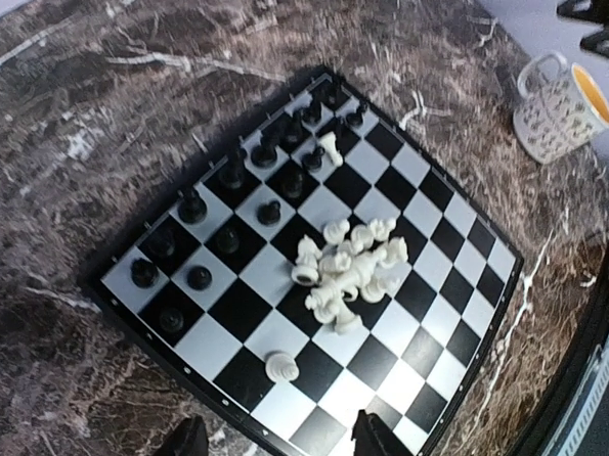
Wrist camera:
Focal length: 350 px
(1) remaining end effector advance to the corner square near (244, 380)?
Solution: 9.7 cm
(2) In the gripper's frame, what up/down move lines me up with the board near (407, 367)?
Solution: down: 9.2 cm
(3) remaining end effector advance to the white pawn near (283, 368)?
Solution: 10.5 cm
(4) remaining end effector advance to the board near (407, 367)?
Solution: 11.9 cm
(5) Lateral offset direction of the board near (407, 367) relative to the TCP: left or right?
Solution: right
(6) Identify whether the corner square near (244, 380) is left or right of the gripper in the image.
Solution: left
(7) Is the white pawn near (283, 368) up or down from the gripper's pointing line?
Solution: down
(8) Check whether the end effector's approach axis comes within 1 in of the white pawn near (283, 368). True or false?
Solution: false
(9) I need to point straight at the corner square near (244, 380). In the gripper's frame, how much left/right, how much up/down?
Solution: left: 2.1 cm, then down: 7.8 cm
